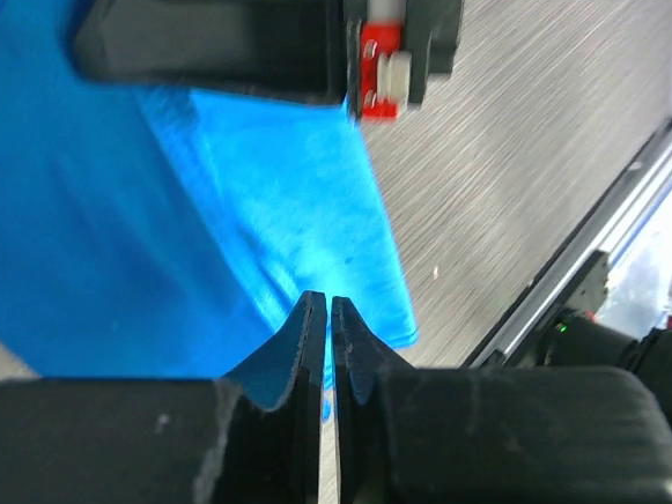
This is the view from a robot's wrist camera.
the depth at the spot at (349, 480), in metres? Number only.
0.061
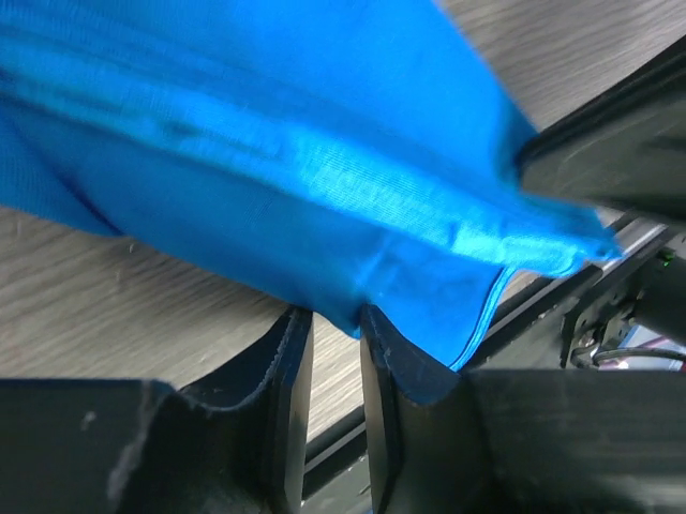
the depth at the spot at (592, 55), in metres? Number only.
0.187
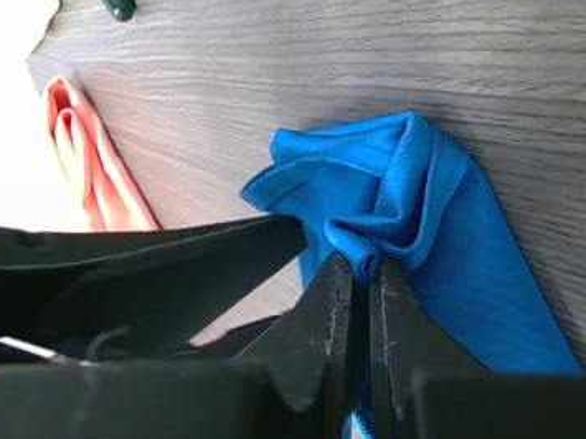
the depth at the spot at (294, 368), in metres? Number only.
0.084
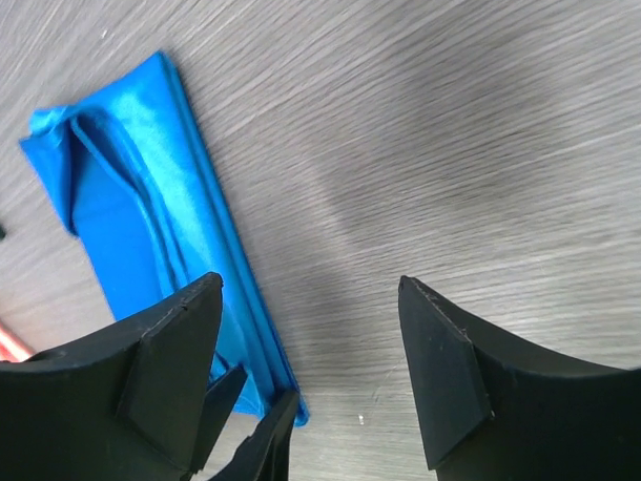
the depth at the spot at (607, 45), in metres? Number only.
0.135
